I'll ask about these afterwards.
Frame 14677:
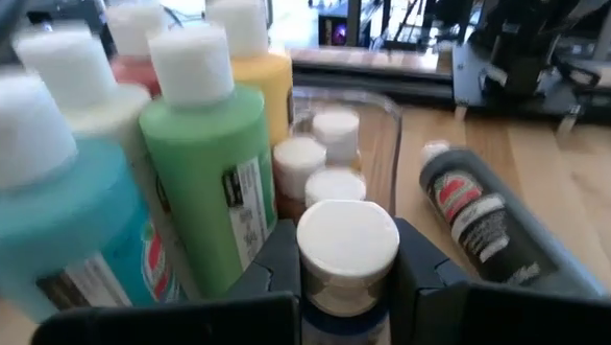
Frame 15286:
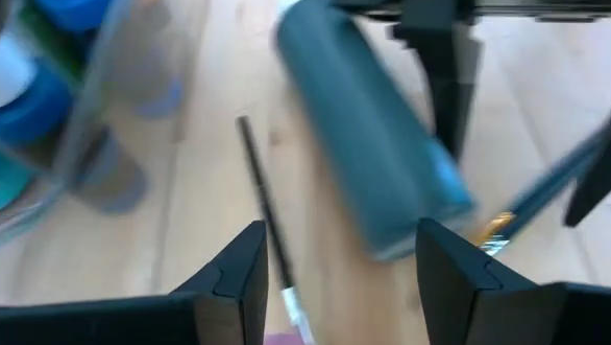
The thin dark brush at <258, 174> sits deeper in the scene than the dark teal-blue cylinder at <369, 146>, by 0.04 metres.
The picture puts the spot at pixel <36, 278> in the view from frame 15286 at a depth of 0.16 metres.
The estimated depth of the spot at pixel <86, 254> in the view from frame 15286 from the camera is 0.17 metres.
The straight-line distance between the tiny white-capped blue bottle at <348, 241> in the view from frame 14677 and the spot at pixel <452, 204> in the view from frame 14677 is 0.17 metres.
